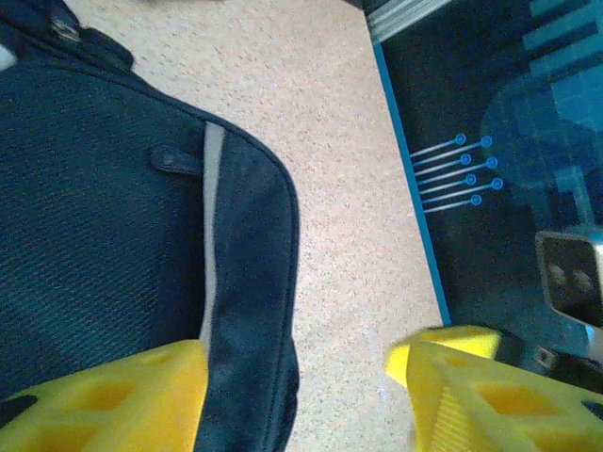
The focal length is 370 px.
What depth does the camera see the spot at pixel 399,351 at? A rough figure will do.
Approximately 8 inches

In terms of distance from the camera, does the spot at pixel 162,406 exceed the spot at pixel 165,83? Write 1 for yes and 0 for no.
0

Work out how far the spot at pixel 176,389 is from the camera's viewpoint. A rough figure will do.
Approximately 3 inches

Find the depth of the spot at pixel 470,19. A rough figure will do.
Approximately 24 inches

